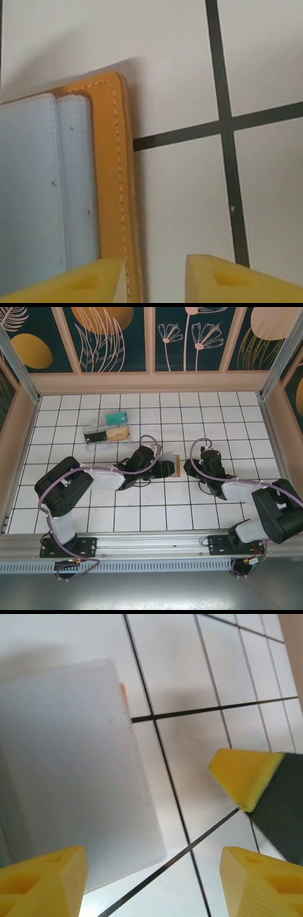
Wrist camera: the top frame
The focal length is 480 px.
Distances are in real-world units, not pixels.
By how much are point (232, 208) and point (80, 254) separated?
4.7 cm

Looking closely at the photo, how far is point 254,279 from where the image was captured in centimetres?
8.1

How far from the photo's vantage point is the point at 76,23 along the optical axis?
0.569 ft

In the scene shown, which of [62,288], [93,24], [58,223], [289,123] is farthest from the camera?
[93,24]

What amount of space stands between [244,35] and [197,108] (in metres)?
0.03

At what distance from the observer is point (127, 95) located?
0.487ft

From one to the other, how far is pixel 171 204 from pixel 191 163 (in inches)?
0.52

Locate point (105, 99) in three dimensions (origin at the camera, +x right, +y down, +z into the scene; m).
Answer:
(-0.014, -0.016, 0.148)

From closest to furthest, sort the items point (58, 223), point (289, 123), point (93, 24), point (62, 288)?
point (62, 288) < point (289, 123) < point (58, 223) < point (93, 24)

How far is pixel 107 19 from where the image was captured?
16.5 centimetres

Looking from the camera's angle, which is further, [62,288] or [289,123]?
[289,123]

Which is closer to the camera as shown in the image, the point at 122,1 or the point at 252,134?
the point at 252,134

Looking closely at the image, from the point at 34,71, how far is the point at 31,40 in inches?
0.56

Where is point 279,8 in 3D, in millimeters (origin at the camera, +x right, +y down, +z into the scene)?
(35, -40, 129)

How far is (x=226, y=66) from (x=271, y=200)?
0.131 feet

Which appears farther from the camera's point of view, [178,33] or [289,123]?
[178,33]

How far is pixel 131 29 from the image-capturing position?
6.23 inches

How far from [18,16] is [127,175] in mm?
95

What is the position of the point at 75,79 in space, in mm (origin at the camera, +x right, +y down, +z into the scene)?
(-27, -26, 170)

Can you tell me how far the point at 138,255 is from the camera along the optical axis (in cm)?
14.2

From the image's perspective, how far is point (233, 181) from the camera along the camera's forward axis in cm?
13.1

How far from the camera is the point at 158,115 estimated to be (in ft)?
0.48

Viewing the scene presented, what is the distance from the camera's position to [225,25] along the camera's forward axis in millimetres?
138
